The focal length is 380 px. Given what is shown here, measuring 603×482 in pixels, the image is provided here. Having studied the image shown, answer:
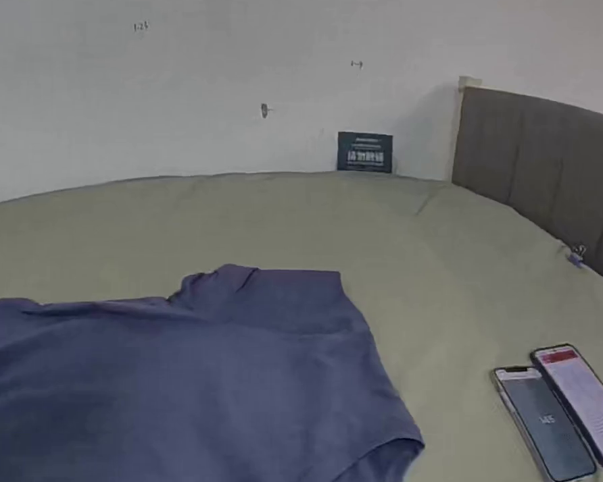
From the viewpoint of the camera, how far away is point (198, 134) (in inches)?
43.46

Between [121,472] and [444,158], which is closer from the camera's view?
[121,472]

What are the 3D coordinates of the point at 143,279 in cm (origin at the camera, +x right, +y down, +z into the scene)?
(-20.8, 4.6, 48.1)

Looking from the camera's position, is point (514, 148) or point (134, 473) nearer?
point (134, 473)

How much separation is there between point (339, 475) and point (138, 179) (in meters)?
1.034

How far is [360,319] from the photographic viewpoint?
1.366ft

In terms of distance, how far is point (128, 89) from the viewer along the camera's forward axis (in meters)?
1.016

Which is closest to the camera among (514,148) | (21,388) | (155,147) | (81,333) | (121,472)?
(121,472)

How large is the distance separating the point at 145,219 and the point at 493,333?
24.44 inches

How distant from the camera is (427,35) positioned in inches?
43.15

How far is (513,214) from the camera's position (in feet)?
2.625

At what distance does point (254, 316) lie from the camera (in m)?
0.407

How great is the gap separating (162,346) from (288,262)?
24.3 centimetres

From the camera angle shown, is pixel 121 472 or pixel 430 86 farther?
pixel 430 86

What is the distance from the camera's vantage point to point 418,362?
37.3cm

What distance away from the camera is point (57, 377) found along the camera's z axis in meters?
0.291

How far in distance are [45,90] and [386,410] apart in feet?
4.006

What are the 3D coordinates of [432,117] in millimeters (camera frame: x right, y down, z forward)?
(427, -413, 1197)

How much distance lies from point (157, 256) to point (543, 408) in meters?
0.536

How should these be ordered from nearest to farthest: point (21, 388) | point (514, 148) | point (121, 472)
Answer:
point (121, 472) → point (21, 388) → point (514, 148)

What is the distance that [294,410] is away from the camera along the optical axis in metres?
0.293

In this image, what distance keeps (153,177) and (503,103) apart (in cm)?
98.9

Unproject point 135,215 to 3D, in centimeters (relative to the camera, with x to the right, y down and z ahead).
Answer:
(-32.8, -6.4, 73.2)
